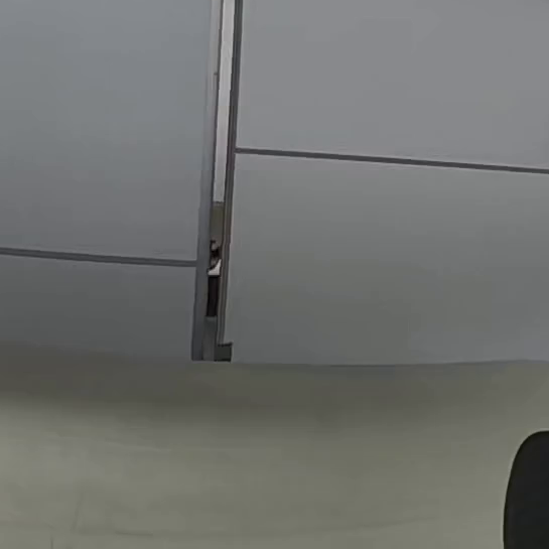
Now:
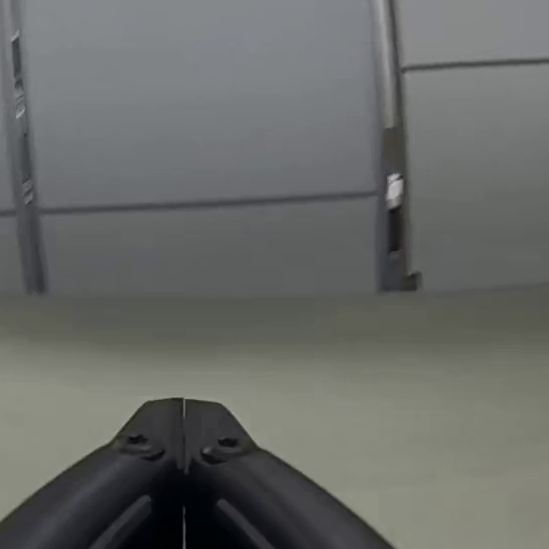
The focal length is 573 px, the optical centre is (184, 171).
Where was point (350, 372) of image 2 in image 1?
[139, 430]
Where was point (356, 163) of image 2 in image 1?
[182, 233]
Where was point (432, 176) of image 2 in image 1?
[251, 254]
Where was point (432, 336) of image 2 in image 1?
[224, 405]
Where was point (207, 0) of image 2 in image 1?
[60, 56]
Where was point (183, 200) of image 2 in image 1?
[9, 247]
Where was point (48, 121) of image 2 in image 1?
out of view
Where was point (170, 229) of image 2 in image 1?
out of view
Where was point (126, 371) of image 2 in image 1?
out of view
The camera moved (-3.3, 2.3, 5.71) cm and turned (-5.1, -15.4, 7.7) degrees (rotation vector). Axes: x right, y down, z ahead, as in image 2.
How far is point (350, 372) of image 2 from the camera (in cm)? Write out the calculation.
Match in image 1: (139, 430)
Lens distortion: too large to triangulate
Estimated depth ≈ 72.7 cm
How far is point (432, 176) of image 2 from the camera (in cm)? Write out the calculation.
Match in image 1: (251, 254)
Lens distortion: too large to triangulate
Estimated depth ≈ 134.4 cm
